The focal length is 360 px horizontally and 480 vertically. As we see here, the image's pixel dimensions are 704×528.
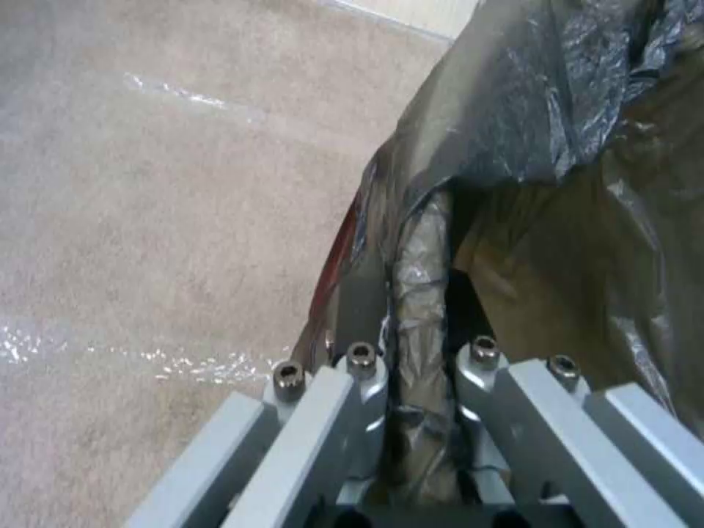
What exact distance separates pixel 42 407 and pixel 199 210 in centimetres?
26.5

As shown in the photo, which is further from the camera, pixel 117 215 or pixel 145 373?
pixel 117 215

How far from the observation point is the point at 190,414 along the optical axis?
41.4 cm

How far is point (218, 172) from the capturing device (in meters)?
0.59

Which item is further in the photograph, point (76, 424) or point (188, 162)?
point (188, 162)

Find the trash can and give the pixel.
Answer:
[418, 293]

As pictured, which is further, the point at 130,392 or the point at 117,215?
the point at 117,215

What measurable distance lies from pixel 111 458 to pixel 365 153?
0.55 m

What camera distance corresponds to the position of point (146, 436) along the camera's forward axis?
389mm

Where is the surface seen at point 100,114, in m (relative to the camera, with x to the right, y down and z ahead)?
(-0.408, -0.188, 0.581)

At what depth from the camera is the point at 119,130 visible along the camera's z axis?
578 millimetres

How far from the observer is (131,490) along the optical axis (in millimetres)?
362

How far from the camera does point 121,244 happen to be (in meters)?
0.49

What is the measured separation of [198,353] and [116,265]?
0.474ft

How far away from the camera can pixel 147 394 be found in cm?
40.9

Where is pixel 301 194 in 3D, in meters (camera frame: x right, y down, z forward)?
(-0.087, -0.095, 0.623)

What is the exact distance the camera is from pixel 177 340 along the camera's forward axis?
1.473 ft

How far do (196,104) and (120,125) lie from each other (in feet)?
0.42
